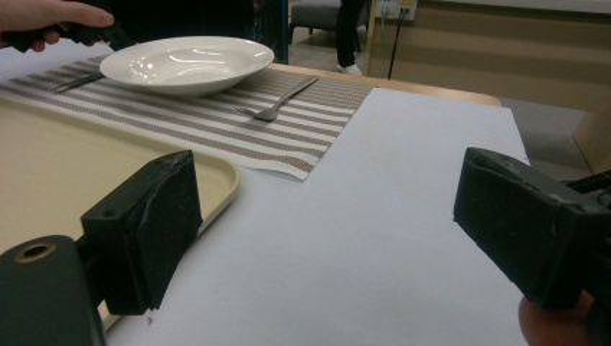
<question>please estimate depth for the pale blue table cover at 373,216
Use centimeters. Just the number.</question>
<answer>22.1</answer>
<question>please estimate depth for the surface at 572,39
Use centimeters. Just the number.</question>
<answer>122.7</answer>
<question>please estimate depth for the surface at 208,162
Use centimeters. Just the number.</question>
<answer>25.7</answer>
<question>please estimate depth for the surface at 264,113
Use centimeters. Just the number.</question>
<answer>35.0</answer>
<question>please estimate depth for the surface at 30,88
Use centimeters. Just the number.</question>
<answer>39.9</answer>
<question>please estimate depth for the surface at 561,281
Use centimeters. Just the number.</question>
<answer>6.6</answer>
